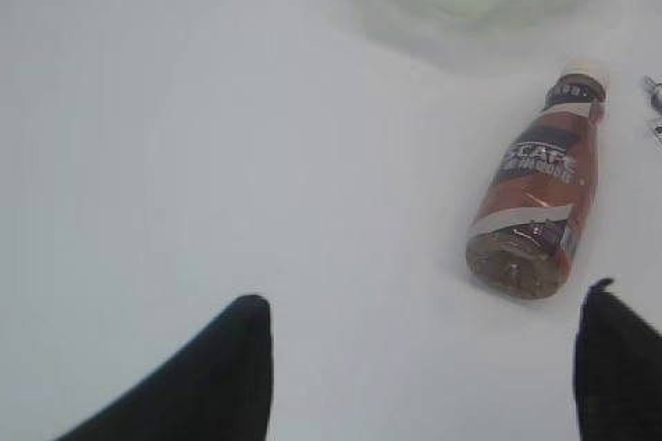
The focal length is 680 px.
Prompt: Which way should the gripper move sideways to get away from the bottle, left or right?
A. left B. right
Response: A

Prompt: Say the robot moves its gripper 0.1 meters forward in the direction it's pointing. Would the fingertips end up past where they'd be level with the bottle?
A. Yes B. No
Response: B

